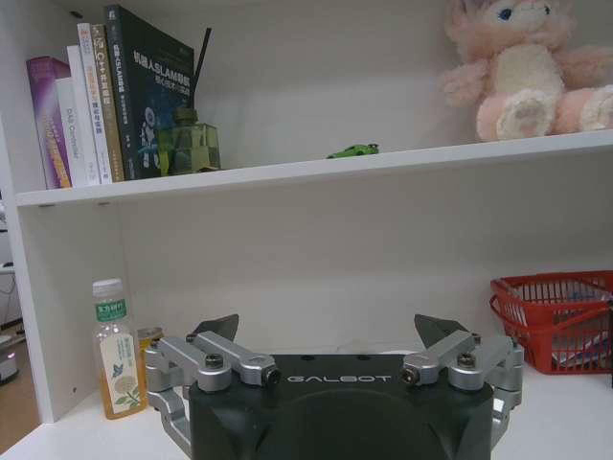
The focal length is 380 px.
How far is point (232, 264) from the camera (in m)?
0.757
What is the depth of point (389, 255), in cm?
72.4
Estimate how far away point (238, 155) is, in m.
0.733
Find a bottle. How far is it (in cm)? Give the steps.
Location: (122, 382)
Edge pixels: (104, 280), (127, 415)
Apparent size = √((127 - 104)² + (415 - 280)²) = 137 px
True size ≈ 20.6 cm
Depth = focal length × true size / apparent size = 380 × 20.6 / 137 = 57.1 cm
